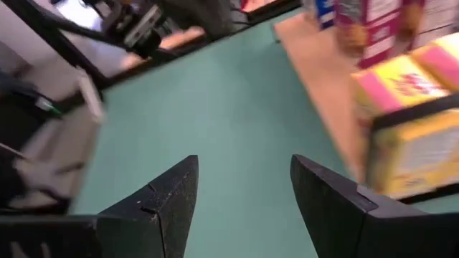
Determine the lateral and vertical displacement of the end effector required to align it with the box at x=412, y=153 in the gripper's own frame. right by 14 centimetres; down by 3 centimetres
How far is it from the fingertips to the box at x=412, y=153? around 16 centimetres
